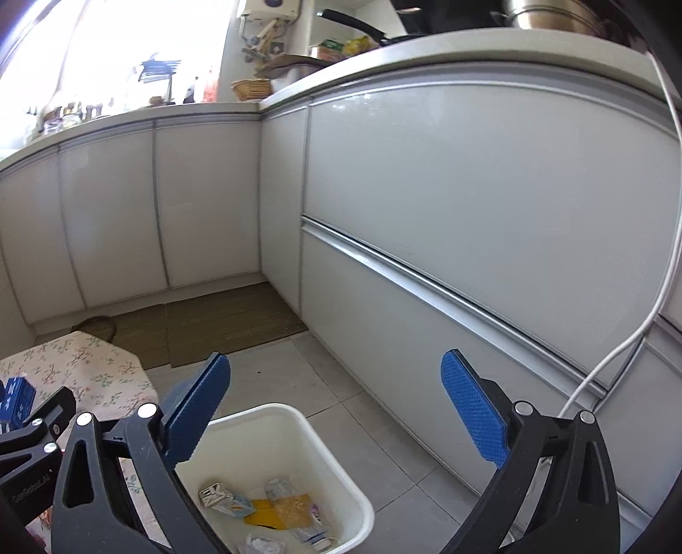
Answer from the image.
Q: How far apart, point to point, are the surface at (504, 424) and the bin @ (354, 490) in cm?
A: My estimate is 25.2 centimeters.
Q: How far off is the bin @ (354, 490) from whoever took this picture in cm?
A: Close to 22.3 centimeters.
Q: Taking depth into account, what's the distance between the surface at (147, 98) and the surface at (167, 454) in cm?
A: It comes to 141.3 centimeters.
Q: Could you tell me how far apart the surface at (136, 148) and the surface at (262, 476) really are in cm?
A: Best guess: 99.2 centimeters.
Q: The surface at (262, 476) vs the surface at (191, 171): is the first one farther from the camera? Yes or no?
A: no
